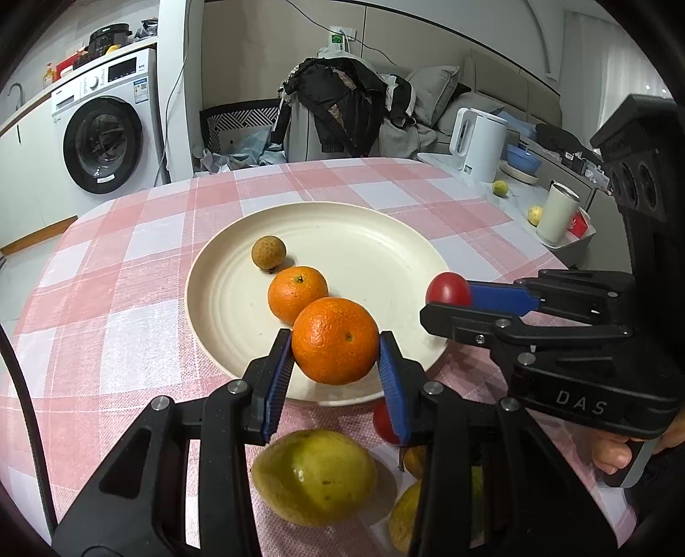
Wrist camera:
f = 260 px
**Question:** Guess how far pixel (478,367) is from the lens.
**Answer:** ~157 millimeters

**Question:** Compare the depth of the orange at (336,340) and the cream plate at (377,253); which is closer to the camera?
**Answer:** The orange

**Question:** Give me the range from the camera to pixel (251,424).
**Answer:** ~64 millimeters

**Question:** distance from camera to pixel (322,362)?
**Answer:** ~98 millimeters

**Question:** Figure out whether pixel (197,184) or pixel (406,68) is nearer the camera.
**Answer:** Pixel (197,184)

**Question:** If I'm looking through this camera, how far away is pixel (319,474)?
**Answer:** ~72 millimeters

